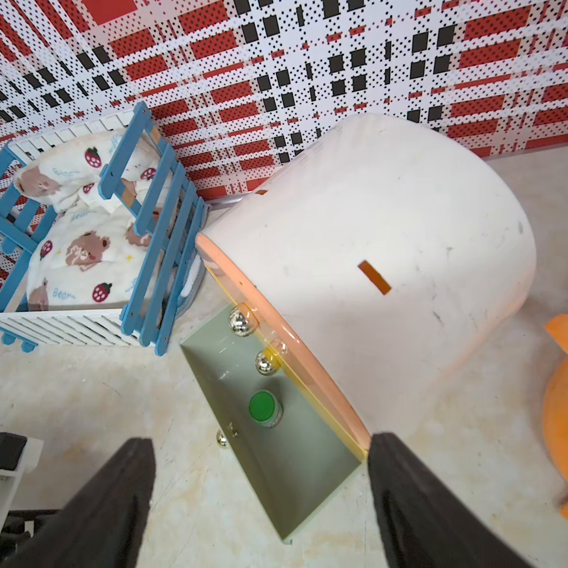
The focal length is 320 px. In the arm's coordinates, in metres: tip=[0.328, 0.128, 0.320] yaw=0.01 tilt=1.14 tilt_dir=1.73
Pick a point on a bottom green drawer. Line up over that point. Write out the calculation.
Bottom green drawer: at (295, 472)
Where the gripper would land: (348, 520)
Offset right in the image ≈ -0.051 m
Offset up in the image ≈ 0.041 m
Image right, in the arm's axes = (cos(yaw), sin(yaw)) = (cos(0.01), sin(0.01)) = (1.000, 0.010)
Image up, in the arm's axes = (-sin(yaw), cos(yaw)) = (-0.010, 1.000)
Move = offset right * image right + offset up * image up = -0.051 * (1.000, 0.010) + 0.041 * (-0.010, 1.000) = (-0.051, 0.040) m
Goal = tip + move = (0.328, 0.128) + (-0.051, 0.040) = (0.277, 0.168) m
Distance to move = sqrt((-0.051)^2 + 0.040^2) = 0.065 m
Already lined up (within 0.02 m)? 0.065 >= 0.02, so no
